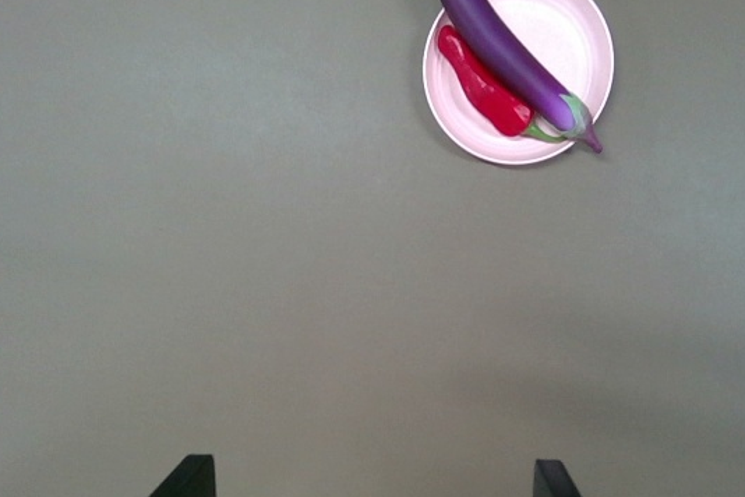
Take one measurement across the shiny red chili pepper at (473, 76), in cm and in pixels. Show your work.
True size ≈ 14.5 cm
Opposite edges: (437, 40), (534, 137)
Apparent size = √((534 - 437)² + (137 - 40)²) = 137 px
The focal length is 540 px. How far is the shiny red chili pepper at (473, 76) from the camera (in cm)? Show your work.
Depth = focal length × true size / apparent size = 540 × 14.5 / 137 = 57.2 cm
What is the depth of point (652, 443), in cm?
64.1
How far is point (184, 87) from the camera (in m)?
0.609
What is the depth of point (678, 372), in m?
0.627
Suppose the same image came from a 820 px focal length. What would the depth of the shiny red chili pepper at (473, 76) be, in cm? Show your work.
Depth = focal length × true size / apparent size = 820 × 14.5 / 137 = 86.8 cm
